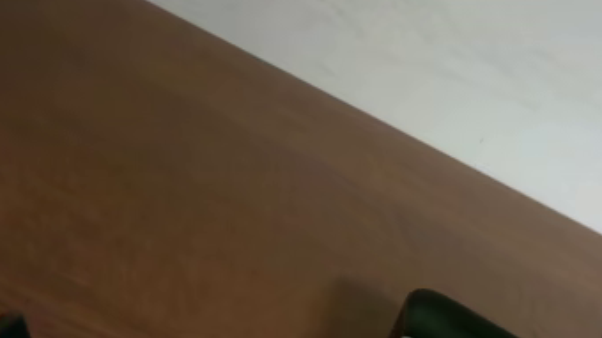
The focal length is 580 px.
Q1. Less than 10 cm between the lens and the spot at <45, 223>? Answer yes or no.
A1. no

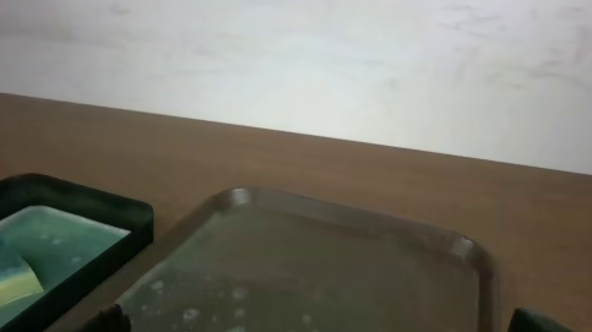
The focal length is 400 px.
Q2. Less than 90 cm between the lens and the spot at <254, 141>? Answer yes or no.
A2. yes

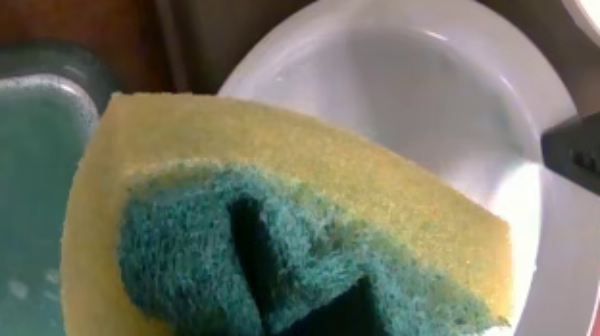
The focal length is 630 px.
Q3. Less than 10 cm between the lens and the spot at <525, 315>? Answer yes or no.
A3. no

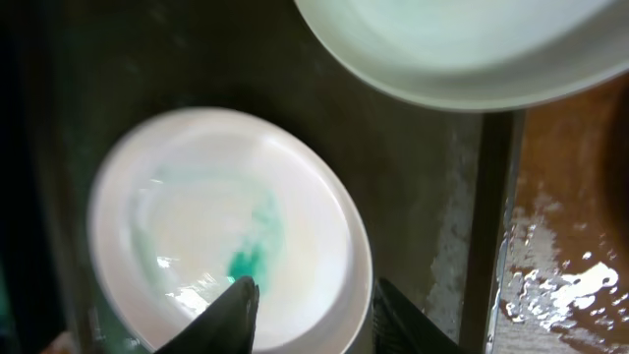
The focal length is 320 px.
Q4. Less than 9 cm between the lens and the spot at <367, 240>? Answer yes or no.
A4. no

